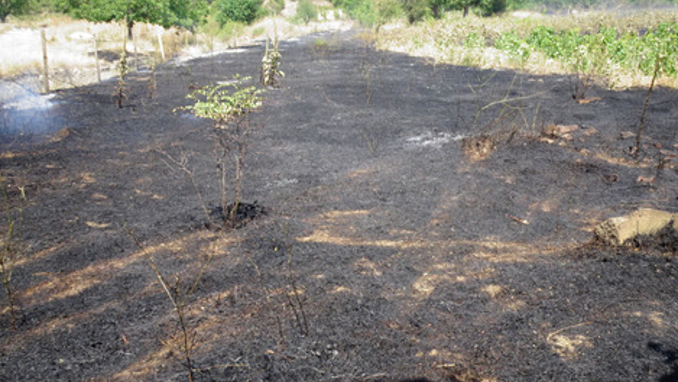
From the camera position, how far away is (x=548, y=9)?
5494 cm

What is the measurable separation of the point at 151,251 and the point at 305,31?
37.8m

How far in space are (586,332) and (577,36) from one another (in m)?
16.5

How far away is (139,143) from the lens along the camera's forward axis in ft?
30.4

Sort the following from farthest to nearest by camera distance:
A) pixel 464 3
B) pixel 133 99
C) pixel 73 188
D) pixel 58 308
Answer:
pixel 464 3, pixel 133 99, pixel 73 188, pixel 58 308

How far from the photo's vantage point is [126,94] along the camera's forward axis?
1332 centimetres

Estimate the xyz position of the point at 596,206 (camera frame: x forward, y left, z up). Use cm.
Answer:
(603, -259, -15)

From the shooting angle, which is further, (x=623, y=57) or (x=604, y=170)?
(x=623, y=57)

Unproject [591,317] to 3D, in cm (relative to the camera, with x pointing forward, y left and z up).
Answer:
(375, -158, -79)

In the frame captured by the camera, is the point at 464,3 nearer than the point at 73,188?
No

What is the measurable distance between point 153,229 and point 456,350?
131 inches

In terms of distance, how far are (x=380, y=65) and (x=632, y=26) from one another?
18128mm

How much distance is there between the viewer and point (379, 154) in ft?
27.8

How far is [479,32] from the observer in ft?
67.6

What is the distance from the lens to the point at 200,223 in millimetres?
5859

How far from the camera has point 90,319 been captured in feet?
13.5

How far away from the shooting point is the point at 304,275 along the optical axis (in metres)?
4.62

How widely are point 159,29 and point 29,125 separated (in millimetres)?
14300

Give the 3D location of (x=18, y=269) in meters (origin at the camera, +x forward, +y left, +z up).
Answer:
(4.97, 2.52, -0.62)

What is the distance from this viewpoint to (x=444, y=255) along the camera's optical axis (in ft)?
16.2

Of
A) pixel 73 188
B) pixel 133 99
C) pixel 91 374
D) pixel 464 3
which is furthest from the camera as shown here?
pixel 464 3

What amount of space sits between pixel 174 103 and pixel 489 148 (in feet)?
23.7
